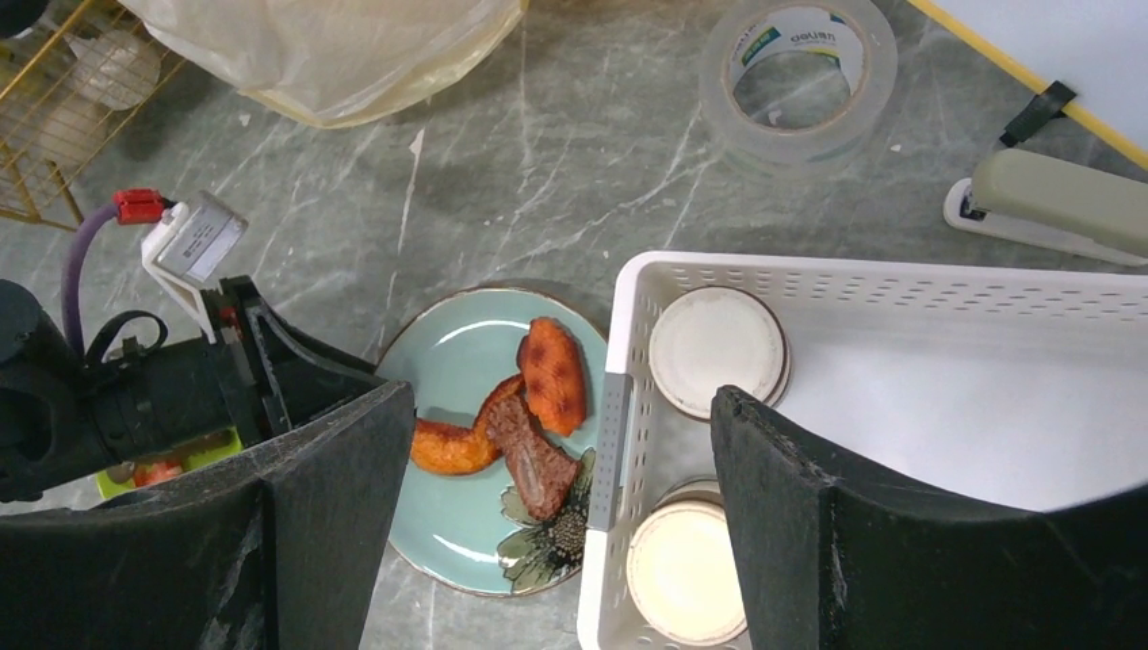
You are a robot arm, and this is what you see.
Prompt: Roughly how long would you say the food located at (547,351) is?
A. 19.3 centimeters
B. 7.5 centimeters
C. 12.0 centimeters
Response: B

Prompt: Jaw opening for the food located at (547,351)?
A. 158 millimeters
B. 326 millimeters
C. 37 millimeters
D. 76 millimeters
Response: C

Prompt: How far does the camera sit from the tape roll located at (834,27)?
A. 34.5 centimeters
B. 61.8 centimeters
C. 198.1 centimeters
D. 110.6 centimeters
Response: A

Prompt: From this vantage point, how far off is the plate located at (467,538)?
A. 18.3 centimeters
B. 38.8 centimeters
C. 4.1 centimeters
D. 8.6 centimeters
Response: B

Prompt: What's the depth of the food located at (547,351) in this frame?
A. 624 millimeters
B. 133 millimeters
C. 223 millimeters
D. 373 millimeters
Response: D

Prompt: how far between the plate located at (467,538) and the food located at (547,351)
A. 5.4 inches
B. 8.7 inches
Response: A

